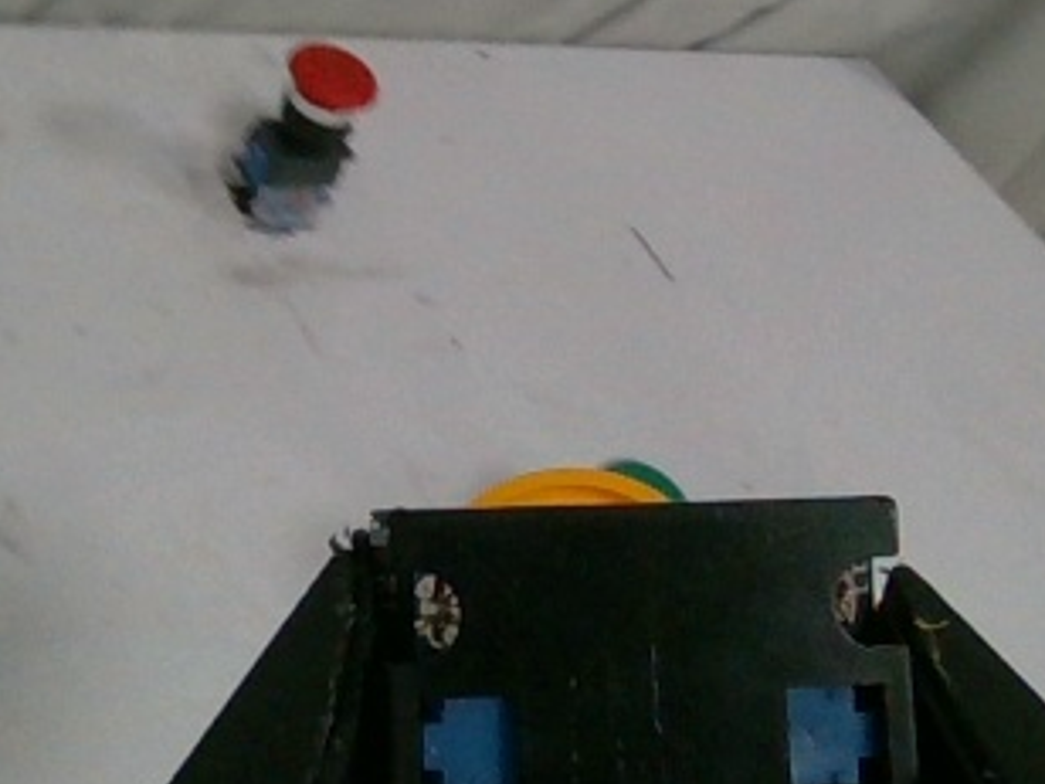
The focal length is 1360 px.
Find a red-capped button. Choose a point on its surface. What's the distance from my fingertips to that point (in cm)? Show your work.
Where the fingertips would meet: at (605, 559), depth ≈ 10.2 cm
Red-capped button: at (330, 76), depth ≈ 53.2 cm
Forward = object depth - fingertip depth = 53.2 - 10.2 = 43.0 cm
Right of the fingertips ≈ -7.0 cm
Down from the fingertips ≈ -9.9 cm
Distance = √(forward² + right² + down²) = √(43.0² + (-7.0)² + (-9.9)²) = 44.7 cm
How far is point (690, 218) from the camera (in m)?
0.715
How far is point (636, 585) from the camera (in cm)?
8.5
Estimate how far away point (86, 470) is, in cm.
44.0
